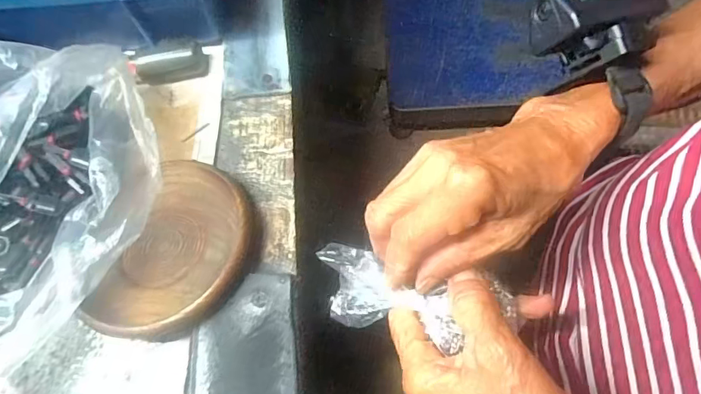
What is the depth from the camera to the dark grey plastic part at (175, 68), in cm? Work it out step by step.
Edges: (133, 73), (210, 60)
Real span parallel to the image plane ≈ 5.9 cm
Apparent span = √((210 - 133)² + (73 - 60)²) = 78 px
Focal length ≈ 460 px
Distance from the camera = focal length · real span / apparent span = 460 · 5.9 / 78 = 34.8 cm
